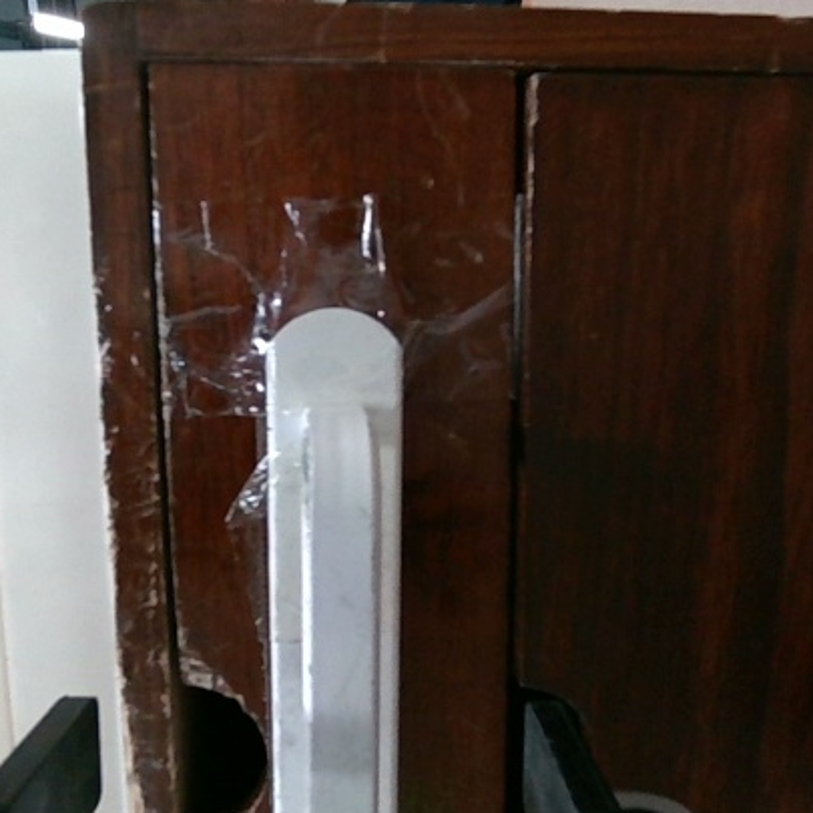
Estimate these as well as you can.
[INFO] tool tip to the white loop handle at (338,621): 0.9 inches.
